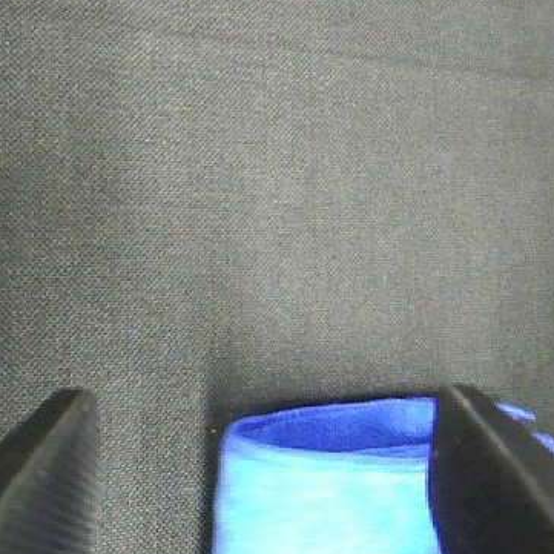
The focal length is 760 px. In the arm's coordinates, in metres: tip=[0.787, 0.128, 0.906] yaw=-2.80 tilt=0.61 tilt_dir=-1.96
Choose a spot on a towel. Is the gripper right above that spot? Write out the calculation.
Towel: pixel (338, 536)
Where the gripper would land: (48, 360)
Gap right in the image ≈ 0.092 m
Gap up in the image ≈ -0.059 m
Image right, in the arm's axes = (cos(yaw), sin(yaw)) = (cos(-2.80), sin(-2.80)) = (-0.942, -0.335)
Image up, in the arm's axes = (-sin(yaw), cos(yaw)) = (0.335, -0.942)
Move = gap right × image right + gap up × image up = 0.092 × (-0.942, -0.335) + (-0.059) × (0.335, -0.942) = (-0.106, 0.025) m
New position = tip + move = (0.787, 0.128) + (-0.106, 0.025) = (0.681, 0.153) m
Length of the move = √((-0.106)² + 0.025²) = 0.109 m
Lined up (within 0.02 m)? 0.109 ≥ 0.02, so no
